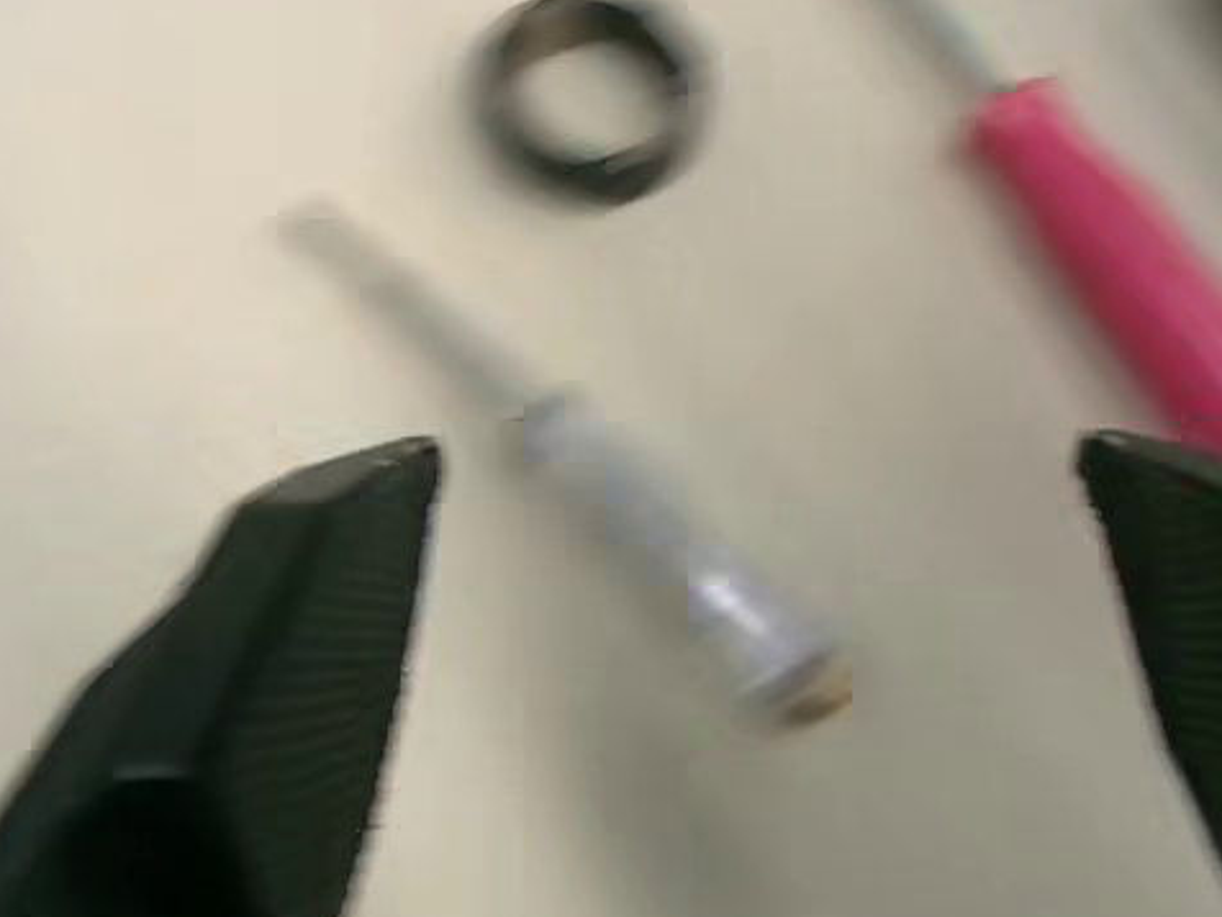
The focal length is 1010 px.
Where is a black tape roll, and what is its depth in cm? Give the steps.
Pixel: (571, 19)
Opposite edges: (480, 71), (702, 115)
Size in pixels = √((702 − 480)² + (115 − 71)²) = 226 px
Physical size ≈ 4.3 cm
Depth = focal length × physical size ÷ size in pixels = 1010 × 4.3 ÷ 226 = 19.2 cm
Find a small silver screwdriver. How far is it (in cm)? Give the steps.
Pixel: (786, 663)
Opposite edges: (327, 209), (830, 712)
Size in pixels = √((830 − 327)² + (712 − 209)²) = 711 px
Physical size ≈ 12.4 cm
Depth = focal length × physical size ÷ size in pixels = 1010 × 12.4 ÷ 711 = 17.6 cm
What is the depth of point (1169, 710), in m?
0.085
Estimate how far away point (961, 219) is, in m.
0.200
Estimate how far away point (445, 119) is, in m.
0.189
